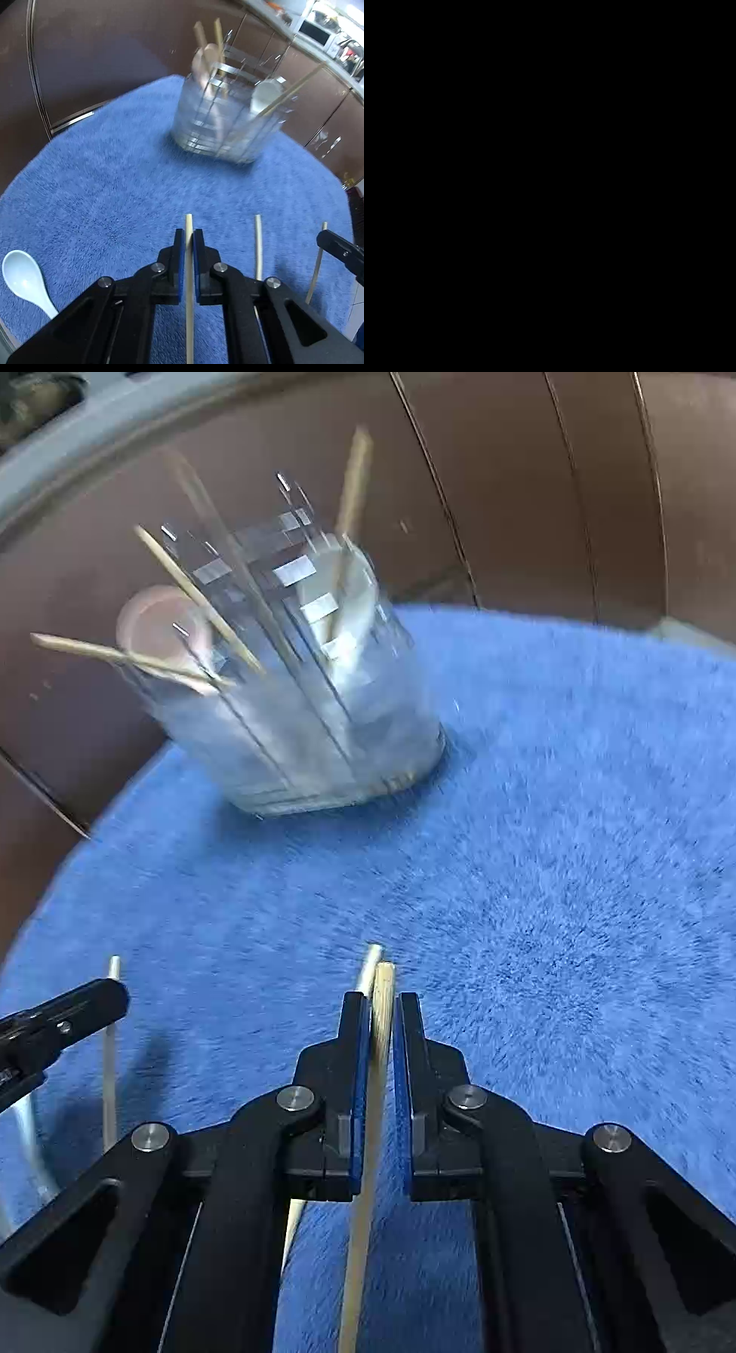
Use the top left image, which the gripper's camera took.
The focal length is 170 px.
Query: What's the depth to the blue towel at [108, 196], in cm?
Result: 17.7 centimeters.
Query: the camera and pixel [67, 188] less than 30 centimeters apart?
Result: Yep.
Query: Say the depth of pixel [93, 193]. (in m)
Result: 0.174 meters.
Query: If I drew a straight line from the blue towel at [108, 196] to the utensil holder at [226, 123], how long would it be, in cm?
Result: 16.0 centimeters.
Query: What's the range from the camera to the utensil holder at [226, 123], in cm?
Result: 19.4 centimeters.
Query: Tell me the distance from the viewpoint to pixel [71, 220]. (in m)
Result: 0.151 meters.
